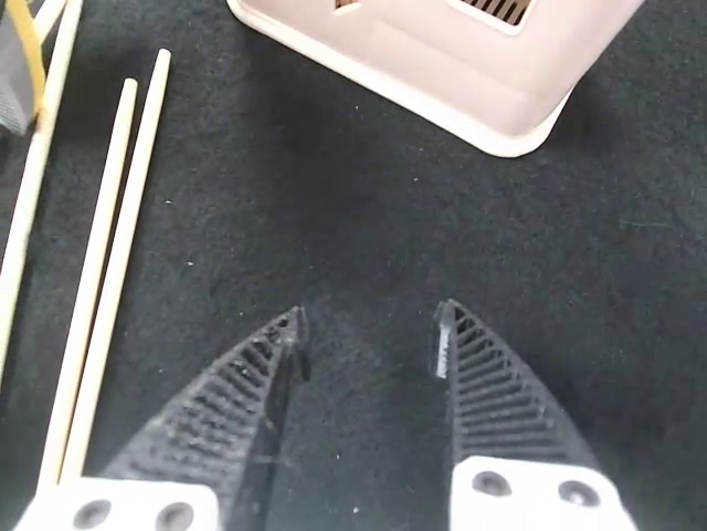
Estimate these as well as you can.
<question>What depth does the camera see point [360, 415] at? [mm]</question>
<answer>The camera is 164 millimeters from point [360, 415].</answer>
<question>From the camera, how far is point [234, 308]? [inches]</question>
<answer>Its depth is about 6.8 inches.</answer>
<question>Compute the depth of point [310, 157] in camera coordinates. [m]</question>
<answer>Roughly 0.188 meters from the viewpoint.</answer>
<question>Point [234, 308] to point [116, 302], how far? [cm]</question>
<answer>approx 4.0 centimeters</answer>
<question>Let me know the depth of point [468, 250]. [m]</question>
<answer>It's about 0.180 meters away.</answer>
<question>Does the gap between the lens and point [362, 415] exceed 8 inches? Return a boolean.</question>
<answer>False</answer>
